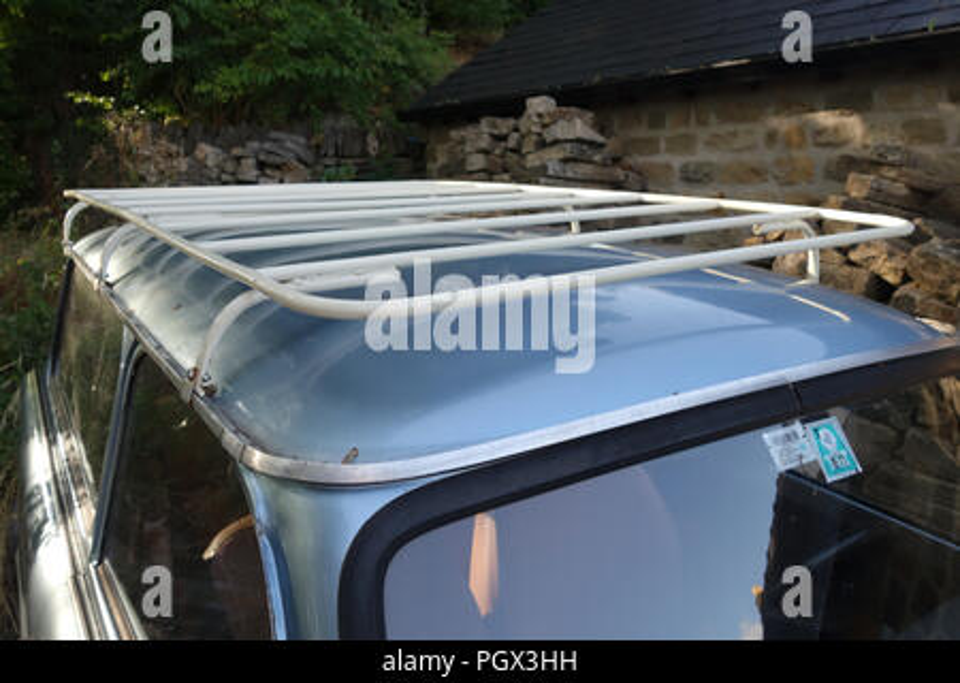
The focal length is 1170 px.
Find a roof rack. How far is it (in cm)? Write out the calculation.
Location: (429, 214)
Edges: (65, 240), (909, 227)
Size in the image = √((909 - 65)² + (240 - 227)²) = 844 px
Real size ≈ 120.0 cm
Depth = focal length · real size / size in the image = 1170 · 120.0 / 844 = 166.4 cm
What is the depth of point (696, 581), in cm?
115.9
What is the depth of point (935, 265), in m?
2.504
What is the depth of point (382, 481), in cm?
101.6
